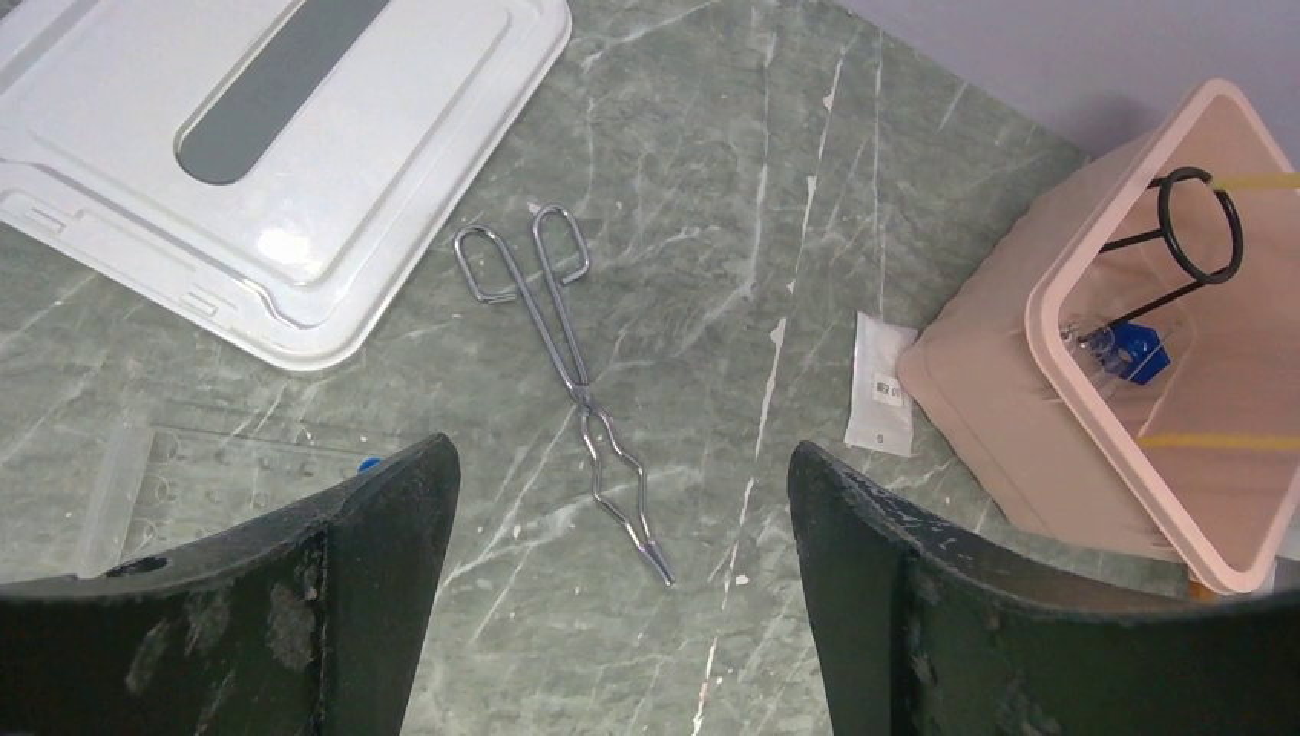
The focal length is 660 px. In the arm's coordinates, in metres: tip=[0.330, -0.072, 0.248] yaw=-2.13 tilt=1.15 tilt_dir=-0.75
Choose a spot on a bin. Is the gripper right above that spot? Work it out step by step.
Bin: pixel (1017, 425)
Going straight down, the gripper lands at: (471, 491)
Error right in the image ≈ 0.313 m
Error up in the image ≈ 0.043 m
Image right, in the arm's axes = (cos(yaw), sin(yaw)) = (cos(-2.13), sin(-2.13)) = (-0.531, -0.848)
Image up, in the arm's axes = (-sin(yaw), cos(yaw)) = (0.848, -0.531)
Move = error right * image right + error up * image up = 0.313 * (-0.531, -0.848) + 0.043 * (0.848, -0.531) = (-0.130, -0.288) m
Goal = tip + move = (0.330, -0.072) + (-0.130, -0.288) = (0.200, -0.360) m
Distance to move = sqrt((-0.130)^2 + (-0.288)^2) = 0.316 m
Lined up (within 0.02 m)? 0.316 >= 0.02, so no
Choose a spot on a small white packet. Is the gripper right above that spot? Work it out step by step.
Small white packet: pixel (877, 430)
Going straight down, the gripper lands at: (471, 491)
Error right in the image ≈ 0.275 m
Error up in the image ≈ 0.048 m
Image right, in the arm's axes = (cos(yaw), sin(yaw)) = (cos(-2.13), sin(-2.13)) = (-0.531, -0.848)
Image up, in the arm's axes = (-sin(yaw), cos(yaw)) = (0.848, -0.531)
Move = error right * image right + error up * image up = 0.275 * (-0.531, -0.848) + 0.048 * (0.848, -0.531) = (-0.105, -0.259) m
Goal = tip + move = (0.330, -0.072) + (-0.105, -0.259) = (0.225, -0.331) m
Distance to move = sqrt((-0.105)^2 + (-0.259)^2) = 0.279 m
Lined up (within 0.02 m)? 0.279 >= 0.02, so no
